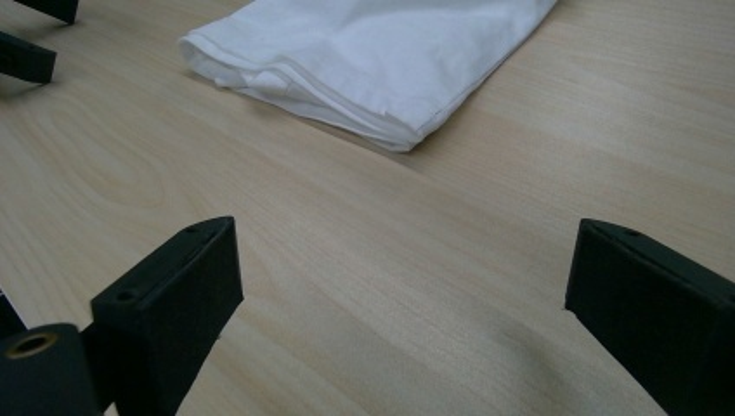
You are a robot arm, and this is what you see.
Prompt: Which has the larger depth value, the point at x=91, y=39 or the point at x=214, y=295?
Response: the point at x=91, y=39

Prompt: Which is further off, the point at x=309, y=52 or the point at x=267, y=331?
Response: the point at x=309, y=52

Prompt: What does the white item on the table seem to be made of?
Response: It seems to be made of thin, soft fabric.

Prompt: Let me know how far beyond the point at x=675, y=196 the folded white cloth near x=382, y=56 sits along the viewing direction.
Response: 5.5 centimeters

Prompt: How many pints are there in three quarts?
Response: Six pints

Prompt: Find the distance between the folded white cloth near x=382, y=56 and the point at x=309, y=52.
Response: 3.8 centimeters

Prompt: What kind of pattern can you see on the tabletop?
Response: The tabletop has a light wood-grain pattern.

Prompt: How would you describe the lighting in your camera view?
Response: Soft and somewhat dim

